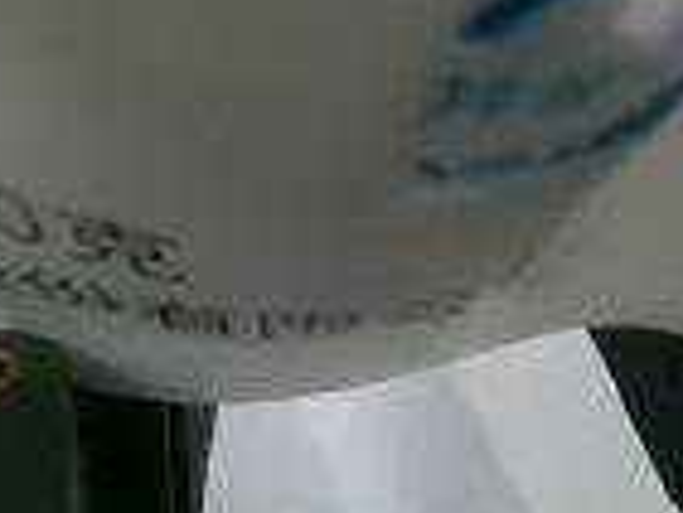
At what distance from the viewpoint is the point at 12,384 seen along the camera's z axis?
0.229ft

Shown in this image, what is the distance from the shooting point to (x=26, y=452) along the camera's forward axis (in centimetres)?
6.4

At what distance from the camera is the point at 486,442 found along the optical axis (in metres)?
0.152

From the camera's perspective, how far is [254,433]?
0.157 m

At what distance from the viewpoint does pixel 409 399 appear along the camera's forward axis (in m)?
0.156

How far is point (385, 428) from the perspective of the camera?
0.155 meters

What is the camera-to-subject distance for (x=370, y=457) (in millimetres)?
153

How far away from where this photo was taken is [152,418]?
77 mm

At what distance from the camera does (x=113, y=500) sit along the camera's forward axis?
0.078 meters
